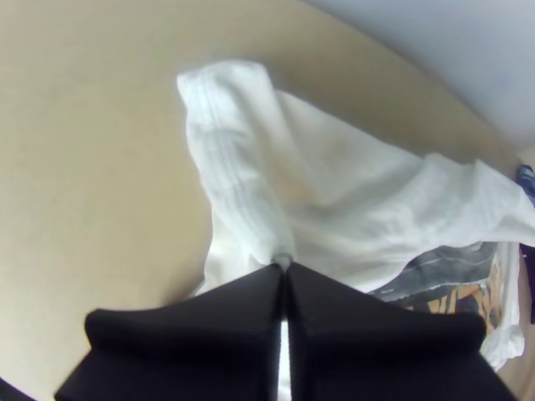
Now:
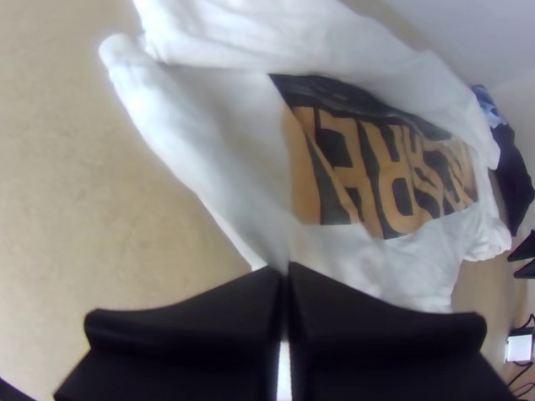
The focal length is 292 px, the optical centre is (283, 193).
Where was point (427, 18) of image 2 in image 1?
[482, 83]
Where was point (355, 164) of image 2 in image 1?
hidden
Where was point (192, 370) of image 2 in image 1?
on the gripper
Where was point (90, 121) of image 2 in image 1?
hidden
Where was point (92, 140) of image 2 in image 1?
hidden
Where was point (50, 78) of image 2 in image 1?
hidden
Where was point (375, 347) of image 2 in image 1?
on the gripper
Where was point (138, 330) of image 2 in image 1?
on the gripper
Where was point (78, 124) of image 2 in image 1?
hidden
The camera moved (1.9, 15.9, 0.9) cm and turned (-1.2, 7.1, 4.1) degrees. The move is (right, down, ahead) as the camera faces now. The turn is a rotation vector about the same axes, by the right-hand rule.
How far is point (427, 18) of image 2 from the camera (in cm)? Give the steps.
In image 1: (482, 83)
Lens distortion: too large to triangulate
Depth by eye ~ 64.2 cm
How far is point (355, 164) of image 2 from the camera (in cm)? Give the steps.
In image 1: hidden, so can't triangulate
Depth by eye ~ 23.2 cm
